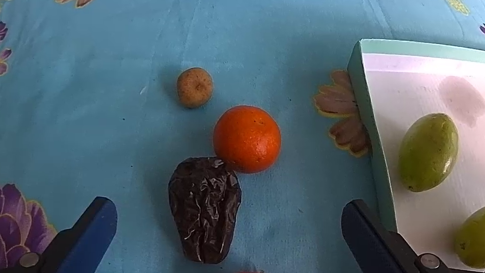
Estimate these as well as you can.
**Give your best guess for how wide the small brown fruit at (194, 85) is.**
2.4 centimeters

**camera to the tray at (411, 89) distance pls**
19.0 centimeters

**Of the small brown fruit at (194, 85) and the dark wrinkled date at (204, 193), which one is farther from the camera?**
the small brown fruit

